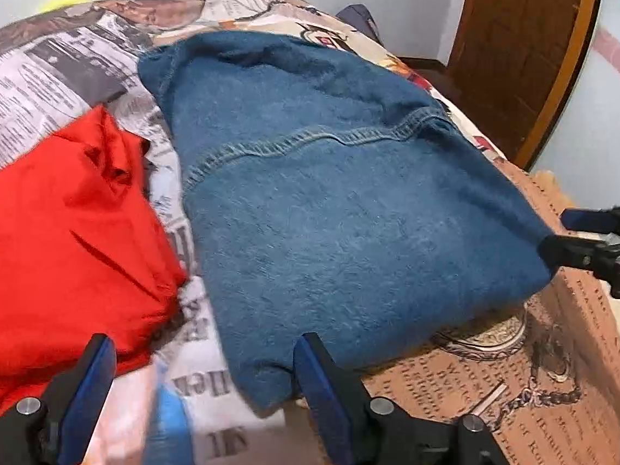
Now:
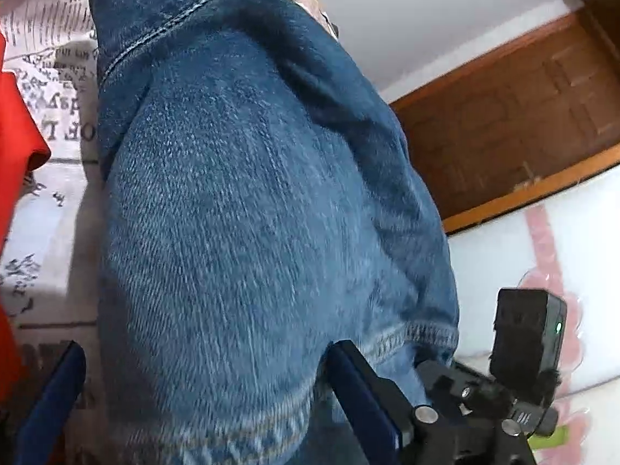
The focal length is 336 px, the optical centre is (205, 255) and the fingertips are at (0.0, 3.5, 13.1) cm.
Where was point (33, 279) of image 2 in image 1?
[169, 205]
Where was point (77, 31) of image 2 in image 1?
[152, 108]
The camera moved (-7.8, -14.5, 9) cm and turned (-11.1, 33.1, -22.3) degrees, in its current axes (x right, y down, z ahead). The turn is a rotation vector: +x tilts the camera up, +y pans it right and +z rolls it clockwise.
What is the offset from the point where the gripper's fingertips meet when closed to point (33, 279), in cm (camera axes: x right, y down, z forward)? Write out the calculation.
Same point in image 1: (169, 205)
Lens distortion: significant, but it mostly cancels in the depth
With the camera's turn undone = (169, 205) rotated by (11.1, -33.1, 22.3) degrees = (-25, 53)
Disparity in y = 53 − 279 = -226 px
Pixels from centre = 53 − 255 = -202 px
Depth = (focal length × move down − pixels from centre × move ahead) ÷ disparity = (336 × (-14.5) − (-202) × 9) ÷ (-226) = (-4872 − (-1818)) ÷ (-226) = -3054 ÷ (-226) = 13.5 cm
Right of the camera ≈ -7.6 cm
Down from the camera ≈ 1.0 cm
From the fingertips = (right, down, depth) − fingertips = (-7.6, 1.0, 13.5) − (0.0, 3.5, 13.1) = (-7.6, -2.5, 0.4) cm
Is that point where the fingertips would close? no
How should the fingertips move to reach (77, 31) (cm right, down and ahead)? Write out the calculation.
Same point in image 1: (152, 108)
Lens distortion: too large to triangulate
Depth by eye ≈ 18.0 cm
Right of the camera ≈ -8.8 cm
Down from the camera ≈ -15.4 cm
From the fingertips = (right, down, depth) − fingertips = (-8.8, -15.4, 18.0) − (0.0, 3.5, 13.1) = (-8.8, -18.9, 4.9) cm
Is that point where the fingertips would close? no
